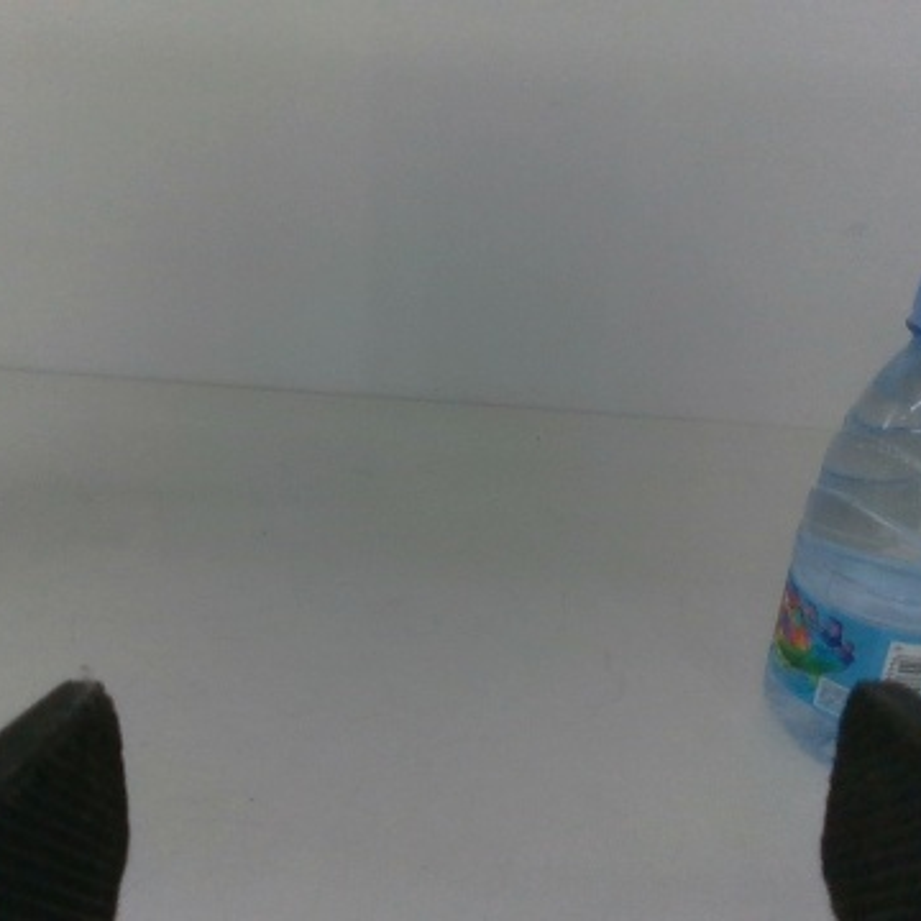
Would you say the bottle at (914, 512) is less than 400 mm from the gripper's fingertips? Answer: Yes.
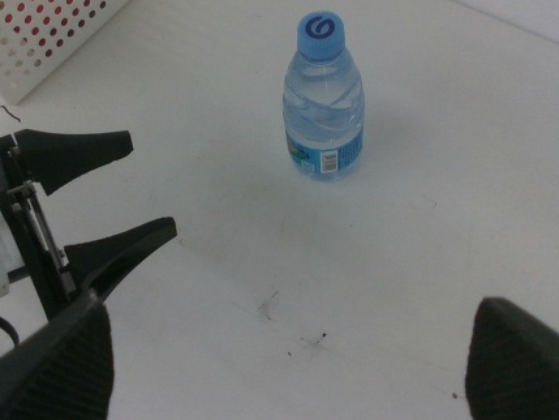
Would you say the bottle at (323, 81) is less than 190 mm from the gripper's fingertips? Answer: No.
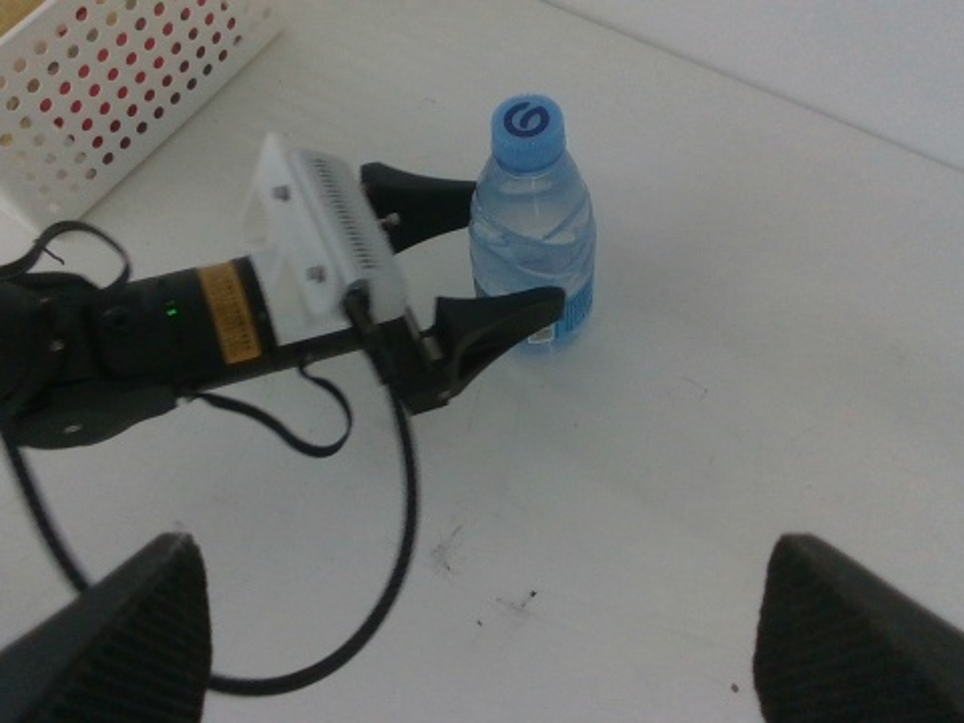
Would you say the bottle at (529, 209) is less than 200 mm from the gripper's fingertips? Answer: No.
